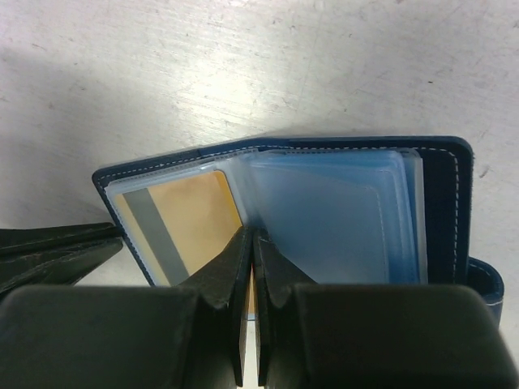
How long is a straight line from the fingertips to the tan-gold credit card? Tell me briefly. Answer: Around 3.3 cm, I'd say.
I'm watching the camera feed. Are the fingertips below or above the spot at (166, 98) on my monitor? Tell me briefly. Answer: The fingertips appear below the spot at (166, 98) in the photo.
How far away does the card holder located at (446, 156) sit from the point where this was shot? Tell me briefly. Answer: Its depth is about 11.2 cm.
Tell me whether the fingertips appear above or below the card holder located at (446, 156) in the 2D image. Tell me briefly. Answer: In the 2D image, the fingertips are below the card holder located at (446, 156).
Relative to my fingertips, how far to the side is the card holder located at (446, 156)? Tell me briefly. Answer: 7.0 cm right, more or less.
